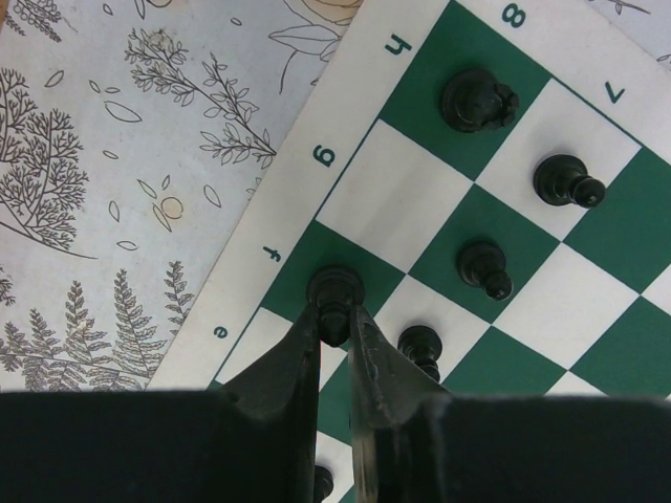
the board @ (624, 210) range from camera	14.5 cm.
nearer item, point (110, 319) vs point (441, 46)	Point (441, 46).
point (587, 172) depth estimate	13.5 cm.
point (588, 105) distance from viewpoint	13.5 cm.
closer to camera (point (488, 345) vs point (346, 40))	Point (346, 40).
